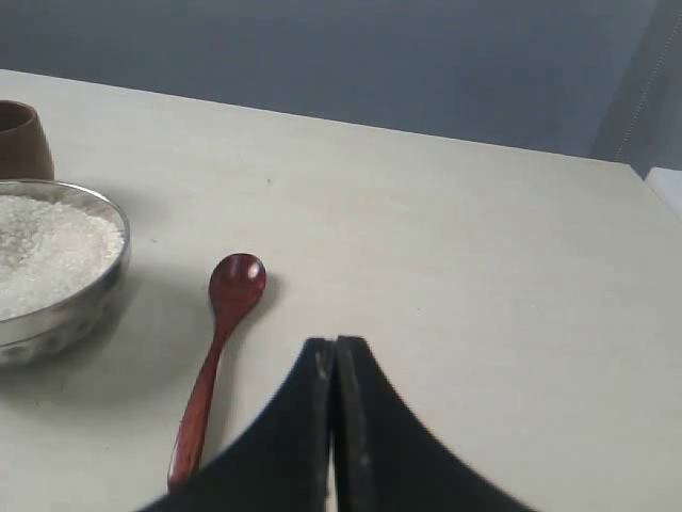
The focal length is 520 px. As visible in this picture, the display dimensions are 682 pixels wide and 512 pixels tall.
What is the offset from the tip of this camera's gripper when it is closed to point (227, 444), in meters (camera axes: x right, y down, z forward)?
(-0.061, 0.083, 0.169)

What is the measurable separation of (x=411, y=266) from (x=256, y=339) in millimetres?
154

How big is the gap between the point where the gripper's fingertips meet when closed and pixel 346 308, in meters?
0.270

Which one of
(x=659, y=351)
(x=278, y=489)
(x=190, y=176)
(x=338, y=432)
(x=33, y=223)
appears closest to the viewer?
(x=278, y=489)

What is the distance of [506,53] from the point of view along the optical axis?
0.872m

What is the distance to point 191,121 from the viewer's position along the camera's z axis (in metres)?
0.613

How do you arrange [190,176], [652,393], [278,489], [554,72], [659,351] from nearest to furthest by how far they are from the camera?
[278,489], [652,393], [659,351], [190,176], [554,72]

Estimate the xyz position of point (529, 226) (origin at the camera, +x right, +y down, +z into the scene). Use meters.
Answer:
(0.187, -0.008, 0.522)

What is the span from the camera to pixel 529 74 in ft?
2.937

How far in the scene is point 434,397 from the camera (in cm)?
33.4

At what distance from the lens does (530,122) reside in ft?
3.110

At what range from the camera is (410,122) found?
3.077 ft

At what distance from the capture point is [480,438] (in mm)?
314

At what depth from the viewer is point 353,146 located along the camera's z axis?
24.30 inches

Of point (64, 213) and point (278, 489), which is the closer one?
point (278, 489)

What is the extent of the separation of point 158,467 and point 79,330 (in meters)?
0.088

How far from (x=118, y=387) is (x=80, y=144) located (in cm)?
31.6

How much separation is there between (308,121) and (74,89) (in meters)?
0.284

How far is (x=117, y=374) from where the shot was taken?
316 millimetres

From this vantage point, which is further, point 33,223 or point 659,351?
point 659,351

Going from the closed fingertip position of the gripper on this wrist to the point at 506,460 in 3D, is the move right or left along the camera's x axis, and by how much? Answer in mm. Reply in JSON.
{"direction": "right", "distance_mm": 97}

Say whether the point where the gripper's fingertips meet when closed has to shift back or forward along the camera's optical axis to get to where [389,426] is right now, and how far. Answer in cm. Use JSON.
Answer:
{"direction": "back", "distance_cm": 4.0}

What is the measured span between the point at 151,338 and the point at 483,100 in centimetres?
74.9

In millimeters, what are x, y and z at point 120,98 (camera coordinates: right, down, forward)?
(-263, -163, 636)

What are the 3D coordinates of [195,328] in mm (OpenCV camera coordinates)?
(-97, 63, 354)

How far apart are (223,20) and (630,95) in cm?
70.3

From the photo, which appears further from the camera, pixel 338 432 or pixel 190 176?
pixel 190 176
